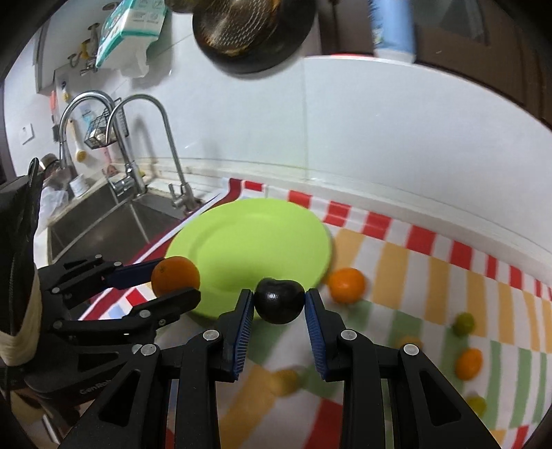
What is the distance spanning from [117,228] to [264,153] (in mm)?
395

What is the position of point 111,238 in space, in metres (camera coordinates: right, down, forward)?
(-0.392, 0.001, 0.384)

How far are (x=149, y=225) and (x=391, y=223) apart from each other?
18.11 inches

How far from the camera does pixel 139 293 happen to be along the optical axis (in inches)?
9.27

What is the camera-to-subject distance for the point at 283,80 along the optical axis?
253mm

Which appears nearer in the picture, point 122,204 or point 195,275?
point 195,275

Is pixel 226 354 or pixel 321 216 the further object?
pixel 321 216

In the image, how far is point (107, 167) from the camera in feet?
2.456

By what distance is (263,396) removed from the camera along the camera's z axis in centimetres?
14.5

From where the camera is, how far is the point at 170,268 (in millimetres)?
147

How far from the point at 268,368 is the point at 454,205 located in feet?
1.044

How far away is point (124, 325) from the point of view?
8.9cm

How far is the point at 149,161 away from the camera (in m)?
0.571

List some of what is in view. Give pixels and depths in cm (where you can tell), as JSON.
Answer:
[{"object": "steel sink", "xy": [114, 221], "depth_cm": 43.9}, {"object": "dark plum", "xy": [279, 300], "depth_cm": 11.1}, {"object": "striped cloth", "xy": [431, 269], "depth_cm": 22.8}, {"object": "orange", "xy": [176, 276], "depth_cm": 14.6}, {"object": "pan", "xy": [251, 31]}]

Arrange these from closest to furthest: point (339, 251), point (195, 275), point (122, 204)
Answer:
point (195, 275)
point (339, 251)
point (122, 204)

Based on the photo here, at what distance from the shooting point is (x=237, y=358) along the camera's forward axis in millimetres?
69

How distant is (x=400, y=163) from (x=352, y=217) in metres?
0.110

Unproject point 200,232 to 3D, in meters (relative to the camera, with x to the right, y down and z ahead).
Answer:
(-0.118, -0.008, 0.304)
